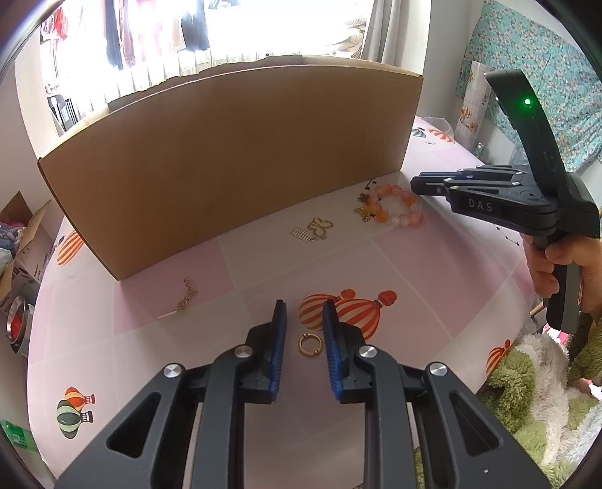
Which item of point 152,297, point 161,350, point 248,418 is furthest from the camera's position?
point 152,297

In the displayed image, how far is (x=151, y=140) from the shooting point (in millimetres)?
98

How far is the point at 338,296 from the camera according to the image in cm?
14.7

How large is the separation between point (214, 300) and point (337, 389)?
0.105 meters

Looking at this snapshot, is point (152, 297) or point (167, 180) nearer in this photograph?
point (167, 180)

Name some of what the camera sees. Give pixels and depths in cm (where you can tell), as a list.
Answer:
- pink table (414, 263): 16.4 cm
- gold ring (309, 344)
- tall open cardboard box (226, 169): 14.1 cm
- butterfly charm (320, 228): 18.6 cm
- fluffy green fabric (527, 395)
- thin chain (184, 299)

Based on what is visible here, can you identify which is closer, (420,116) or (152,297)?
(152,297)

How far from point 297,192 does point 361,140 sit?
0.075 metres

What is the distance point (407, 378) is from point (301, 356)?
0.224ft

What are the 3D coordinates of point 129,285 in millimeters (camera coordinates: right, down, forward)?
(-139, 27, 148)

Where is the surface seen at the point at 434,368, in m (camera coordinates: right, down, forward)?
(0.046, 0.040, 0.063)

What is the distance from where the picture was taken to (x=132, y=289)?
14.5 cm

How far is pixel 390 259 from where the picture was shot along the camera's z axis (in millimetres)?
166

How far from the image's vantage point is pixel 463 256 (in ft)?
0.553

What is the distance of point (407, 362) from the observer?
11.7cm

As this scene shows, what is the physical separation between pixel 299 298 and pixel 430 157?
0.962ft

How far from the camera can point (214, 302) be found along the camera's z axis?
14.3 centimetres

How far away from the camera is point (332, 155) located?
0.594 feet
